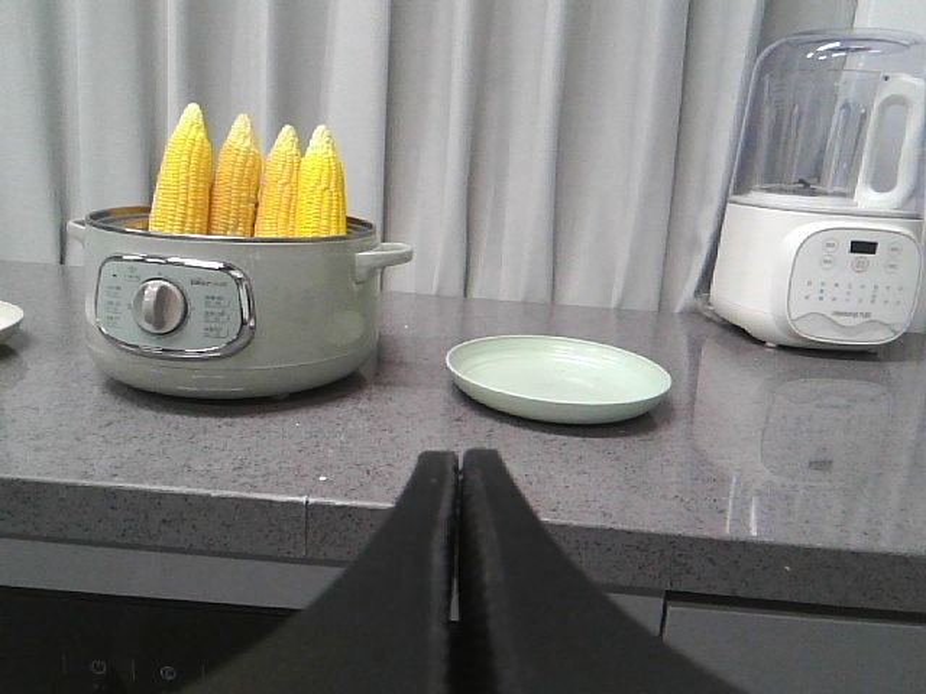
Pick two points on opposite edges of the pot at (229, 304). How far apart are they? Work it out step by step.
Physical size ≈ 22.8 cm
Edges: (85, 297), (378, 313)
Size in the image = √((378 - 85)² + (313 - 297)²) = 293 px
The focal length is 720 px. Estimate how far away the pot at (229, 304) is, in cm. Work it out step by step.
Distance from the camera = focal length × physical size / size in the image = 720 × 22.8 / 293 = 56.0 cm
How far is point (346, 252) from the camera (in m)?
0.575
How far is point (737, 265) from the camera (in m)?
0.904
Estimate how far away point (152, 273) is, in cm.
51.8
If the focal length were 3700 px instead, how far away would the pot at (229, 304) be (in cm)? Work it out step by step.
Distance from the camera = focal length × physical size / size in the image = 3700 × 22.8 / 293 = 287.9 cm
